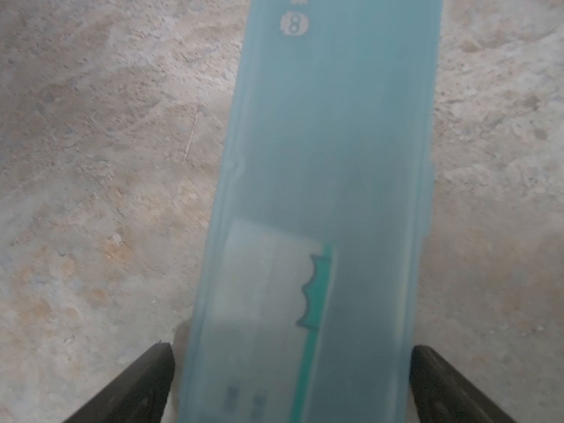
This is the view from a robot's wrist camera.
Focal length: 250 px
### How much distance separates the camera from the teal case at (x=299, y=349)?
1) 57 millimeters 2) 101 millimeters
2) 101 millimeters

